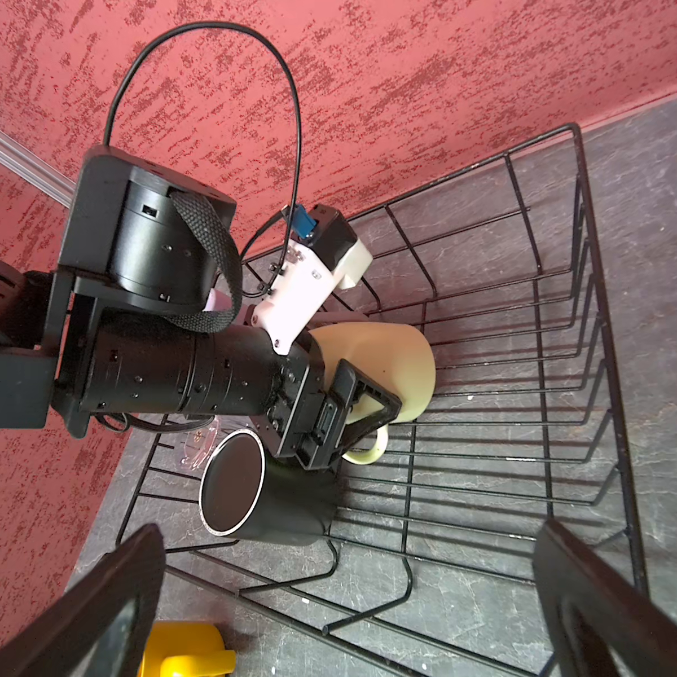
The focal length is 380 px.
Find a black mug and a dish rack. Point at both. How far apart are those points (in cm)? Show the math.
Black mug: pixel (268, 501), depth: about 29.5 cm
Dish rack: pixel (487, 264), depth: about 41.2 cm
Difference in the image plane: about 28.7 cm
Depth difference = 41.2 - 29.5 = 11.7 cm
Total distance = sqrt(difference in the image plane^2 + depth difference^2) = sqrt(28.7^2 + 11.7^2) = 31.0 cm
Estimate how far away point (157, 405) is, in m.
0.20
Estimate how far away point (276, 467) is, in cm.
30.6
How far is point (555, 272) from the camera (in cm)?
36.0
